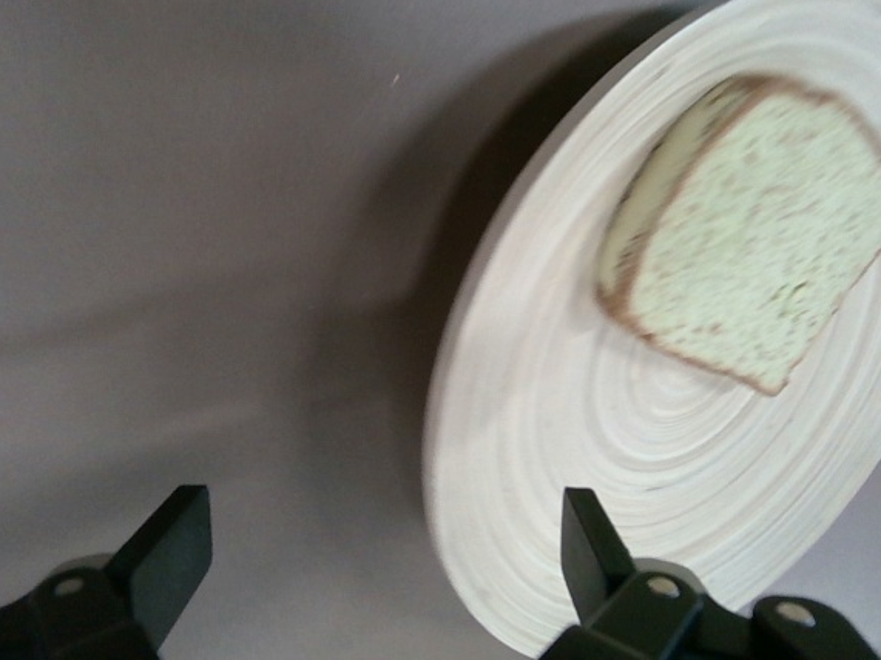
Prompt: Checking alignment with the plate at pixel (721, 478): does the arm go left or right?
Response: right

Prompt: What's the approach-axis offset to the plate from the fingertips? Answer in millimetres. A rough figure will do.
Response: 138

